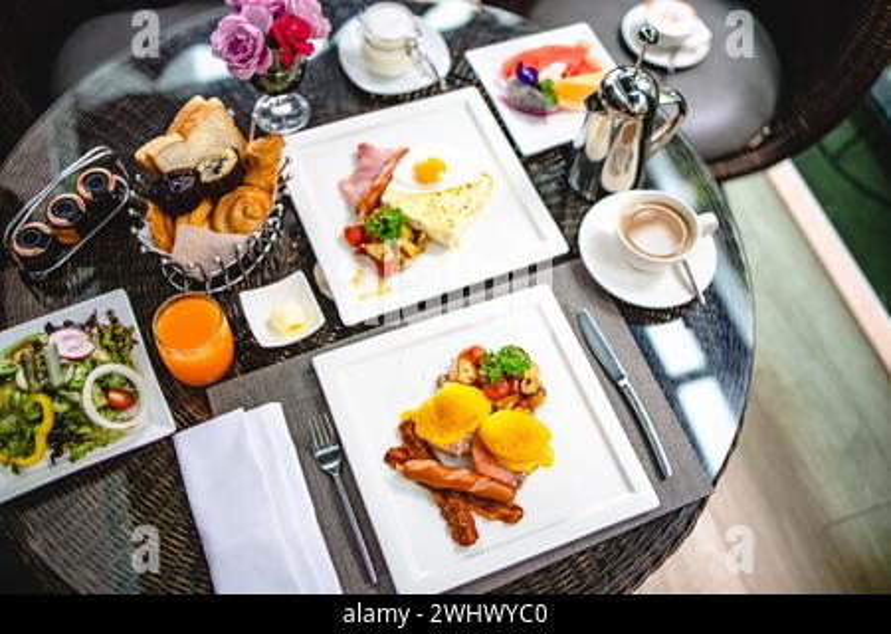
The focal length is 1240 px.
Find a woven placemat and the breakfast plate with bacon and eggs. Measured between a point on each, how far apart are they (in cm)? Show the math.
Woven placemat: pixel (575, 298), depth ≈ 125.8 cm
Breakfast plate with bacon and eggs: pixel (416, 205), depth ≈ 126.5 cm
Offset across the image ≈ 18.8 cm
Depth offset = 126.5 − 125.8 = 0.7 cm
Straight-line distance = √(offset across the image² + depth offset²) = √(18.8² + 0.7²) = 18.8 cm
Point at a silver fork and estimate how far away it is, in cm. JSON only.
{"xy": [333, 468], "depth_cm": 115.2}
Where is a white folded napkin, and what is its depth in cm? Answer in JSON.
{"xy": [254, 506], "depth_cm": 112.8}
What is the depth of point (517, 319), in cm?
123.7
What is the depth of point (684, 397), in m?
1.21
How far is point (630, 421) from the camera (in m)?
1.19
